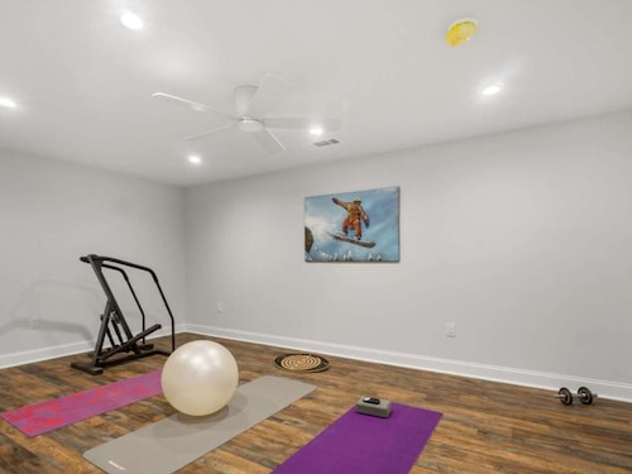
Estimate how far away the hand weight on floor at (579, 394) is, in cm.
290.6
